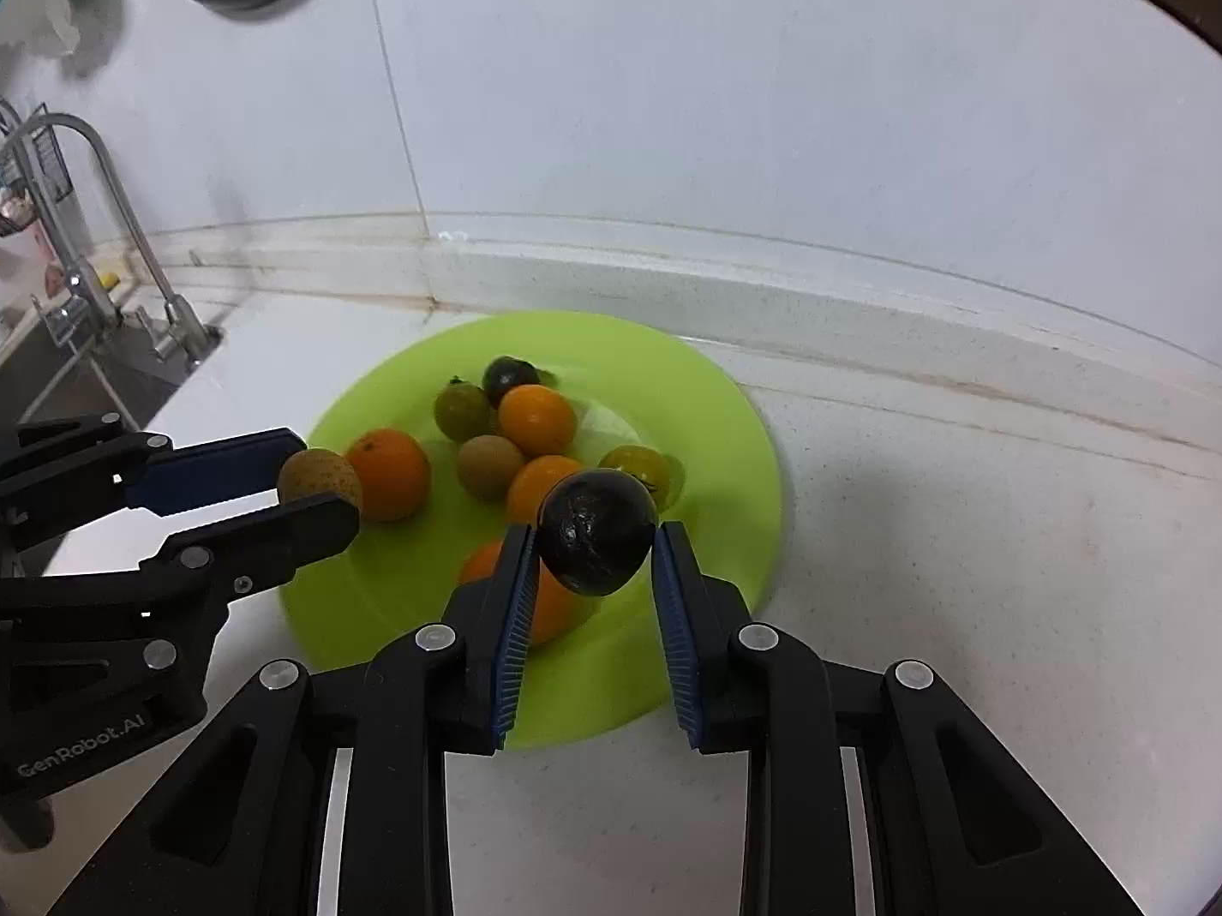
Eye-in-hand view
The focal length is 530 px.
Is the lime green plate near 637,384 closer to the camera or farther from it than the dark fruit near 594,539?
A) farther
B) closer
A) farther
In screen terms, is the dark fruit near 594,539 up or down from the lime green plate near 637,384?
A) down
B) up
A) down
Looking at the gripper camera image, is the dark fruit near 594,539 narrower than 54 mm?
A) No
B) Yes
B) Yes
